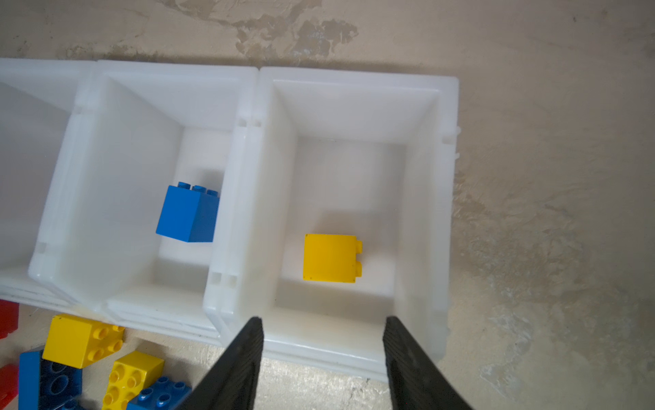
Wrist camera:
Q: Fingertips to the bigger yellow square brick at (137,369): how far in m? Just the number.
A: 0.199
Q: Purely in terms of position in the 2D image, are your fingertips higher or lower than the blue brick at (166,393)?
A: Higher
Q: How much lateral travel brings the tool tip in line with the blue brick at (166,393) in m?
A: left 0.126
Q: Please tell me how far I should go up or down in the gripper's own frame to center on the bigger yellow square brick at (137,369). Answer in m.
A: down 0.115
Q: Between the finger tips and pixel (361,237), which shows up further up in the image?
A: Pixel (361,237)
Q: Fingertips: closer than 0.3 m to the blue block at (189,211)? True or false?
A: True
